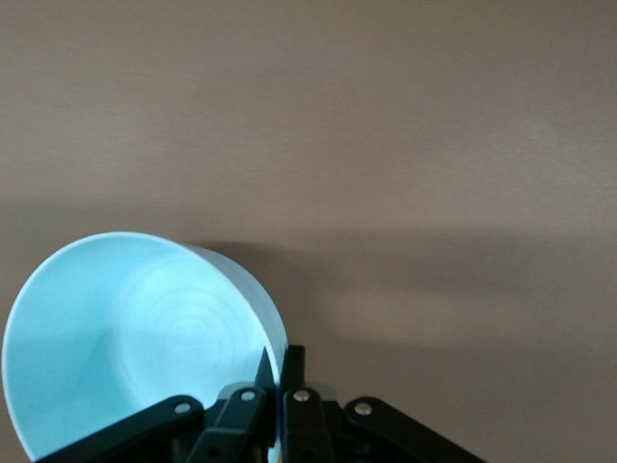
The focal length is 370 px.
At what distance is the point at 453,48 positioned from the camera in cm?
17.7

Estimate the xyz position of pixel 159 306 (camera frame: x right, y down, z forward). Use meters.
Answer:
(-0.069, 0.033, 0.169)

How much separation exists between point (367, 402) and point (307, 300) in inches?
3.19

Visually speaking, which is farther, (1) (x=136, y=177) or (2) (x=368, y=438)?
(1) (x=136, y=177)

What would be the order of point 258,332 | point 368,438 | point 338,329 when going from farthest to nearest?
point 338,329, point 258,332, point 368,438

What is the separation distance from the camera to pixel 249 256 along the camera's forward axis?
0.186m

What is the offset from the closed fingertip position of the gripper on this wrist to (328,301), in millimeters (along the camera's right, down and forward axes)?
(20, -25, 25)

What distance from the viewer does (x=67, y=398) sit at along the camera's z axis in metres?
0.149

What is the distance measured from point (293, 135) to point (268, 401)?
0.118 meters

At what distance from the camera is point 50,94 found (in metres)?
0.179

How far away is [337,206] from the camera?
0.603 feet

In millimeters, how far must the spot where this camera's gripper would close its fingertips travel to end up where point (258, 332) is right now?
20

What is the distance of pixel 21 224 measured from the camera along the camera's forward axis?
18.5 cm

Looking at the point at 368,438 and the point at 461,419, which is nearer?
the point at 368,438

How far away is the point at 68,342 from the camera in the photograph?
15.1 cm

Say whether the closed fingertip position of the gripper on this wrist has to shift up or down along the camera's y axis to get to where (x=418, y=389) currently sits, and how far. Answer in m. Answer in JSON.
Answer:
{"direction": "down", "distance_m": 0.022}

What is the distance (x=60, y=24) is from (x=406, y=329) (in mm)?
224

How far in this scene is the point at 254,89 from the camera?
0.178 metres

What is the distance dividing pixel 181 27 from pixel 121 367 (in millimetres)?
161

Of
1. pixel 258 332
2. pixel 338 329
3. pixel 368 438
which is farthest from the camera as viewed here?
pixel 338 329

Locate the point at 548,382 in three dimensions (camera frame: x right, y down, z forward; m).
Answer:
(0.124, 0.078, 0.193)

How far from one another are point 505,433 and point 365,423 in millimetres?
139

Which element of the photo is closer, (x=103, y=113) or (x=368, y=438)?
(x=368, y=438)

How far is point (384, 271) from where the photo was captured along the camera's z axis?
7.37 inches

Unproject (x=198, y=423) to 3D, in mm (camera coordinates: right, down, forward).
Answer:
(-33, 56, 108)

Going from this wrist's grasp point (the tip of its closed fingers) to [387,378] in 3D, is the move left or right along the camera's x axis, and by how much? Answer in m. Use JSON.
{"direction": "right", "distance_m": 0.050}

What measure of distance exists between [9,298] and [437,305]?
0.718 ft
